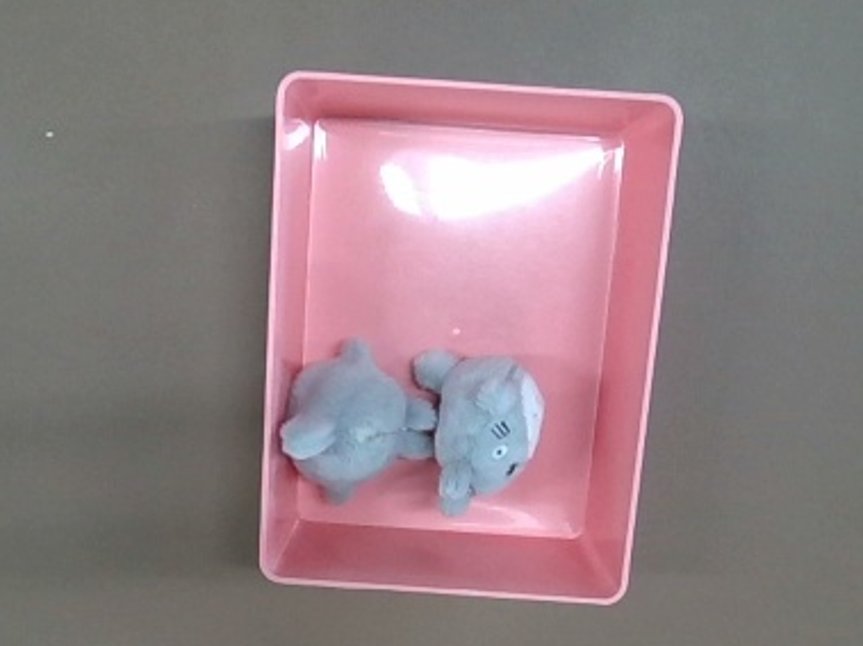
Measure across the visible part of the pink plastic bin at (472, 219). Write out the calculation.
Real size ≈ 24.6 cm
Opposite edges: (268, 325), (654, 351)
Size in the image = √((654 - 268)² + (351 - 325)²) = 387 px
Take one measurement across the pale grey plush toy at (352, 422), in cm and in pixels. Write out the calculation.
Real size ≈ 9.0 cm
Opposite edges: (294, 458), (403, 391)
Size in the image = √((403 - 294)² + (458 - 391)²) = 128 px
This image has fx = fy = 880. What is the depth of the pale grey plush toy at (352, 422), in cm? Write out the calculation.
Depth = focal length · real size / size in the image = 880 · 9.0 / 128 = 61.9 cm
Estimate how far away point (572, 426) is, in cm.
65.6
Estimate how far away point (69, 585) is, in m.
0.690
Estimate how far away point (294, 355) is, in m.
0.620
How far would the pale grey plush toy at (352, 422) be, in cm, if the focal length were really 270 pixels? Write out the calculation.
Depth = focal length · real size / size in the image = 270 · 9.0 / 128 = 19.0 cm
